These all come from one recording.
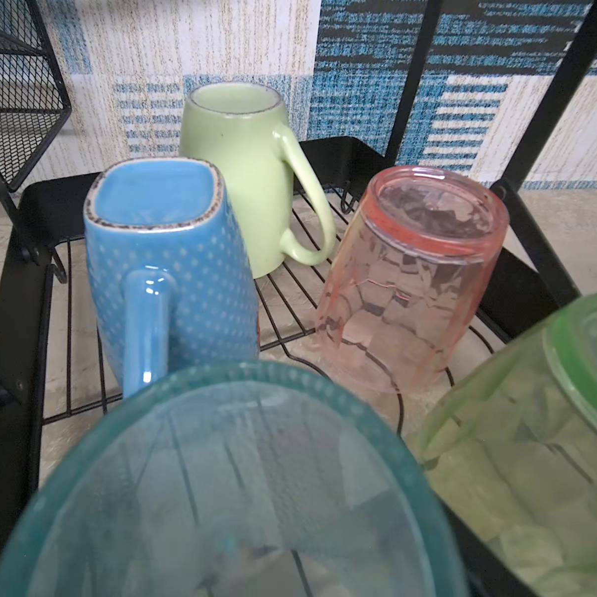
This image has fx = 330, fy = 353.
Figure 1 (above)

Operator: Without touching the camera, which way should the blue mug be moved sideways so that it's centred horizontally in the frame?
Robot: Right
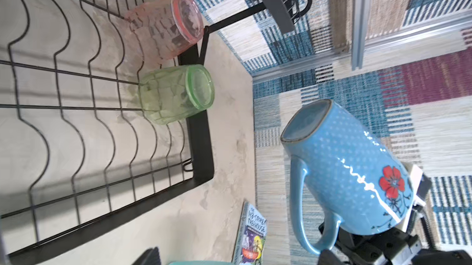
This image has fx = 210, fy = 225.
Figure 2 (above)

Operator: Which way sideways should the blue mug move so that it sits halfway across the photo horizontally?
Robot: Left
